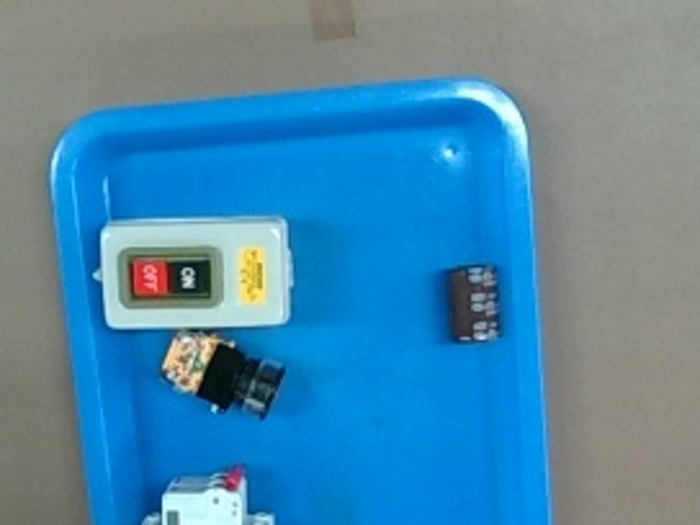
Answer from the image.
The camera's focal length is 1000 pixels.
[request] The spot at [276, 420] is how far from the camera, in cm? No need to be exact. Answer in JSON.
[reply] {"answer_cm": 59}
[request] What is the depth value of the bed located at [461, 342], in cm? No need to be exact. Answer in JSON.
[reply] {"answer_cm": null}
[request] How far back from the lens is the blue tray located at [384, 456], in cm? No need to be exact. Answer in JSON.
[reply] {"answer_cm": 60}
